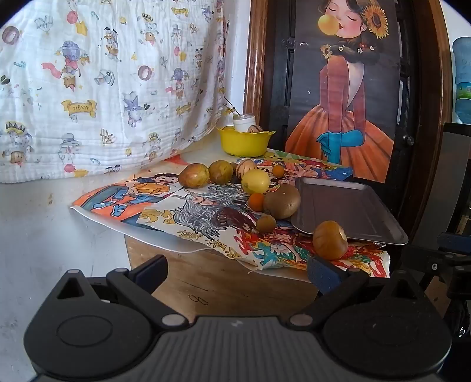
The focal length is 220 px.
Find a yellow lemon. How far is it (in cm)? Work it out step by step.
Location: (255, 181)
Edge pixels: (241, 181), (269, 181)
Size in pixels = 269 − 241 = 28 px
Physical size ≈ 5.7 cm
Distance from the camera = focal length × physical size ÷ size in pixels = 220 × 5.7 ÷ 28 = 44.8 cm
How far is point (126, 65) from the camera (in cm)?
32.1
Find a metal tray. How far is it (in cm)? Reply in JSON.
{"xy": [349, 203], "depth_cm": 43.8}
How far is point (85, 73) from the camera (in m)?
0.248
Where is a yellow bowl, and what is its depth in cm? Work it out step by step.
Location: (238, 143)
Edge pixels: (221, 141), (267, 144)
Size in pixels = √((267 − 221)² + (144 − 141)²) = 46 px
Physical size ≈ 16.8 cm
Distance from the camera = focal length × physical size ÷ size in pixels = 220 × 16.8 ÷ 46 = 80.3 cm
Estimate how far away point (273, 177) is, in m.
0.582
